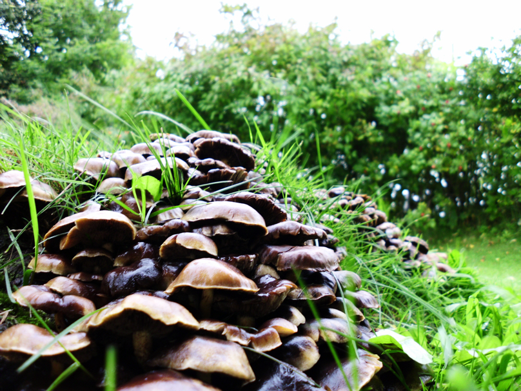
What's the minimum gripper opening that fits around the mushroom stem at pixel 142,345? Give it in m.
0.008 m
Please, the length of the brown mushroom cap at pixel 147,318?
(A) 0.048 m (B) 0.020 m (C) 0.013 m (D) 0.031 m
A
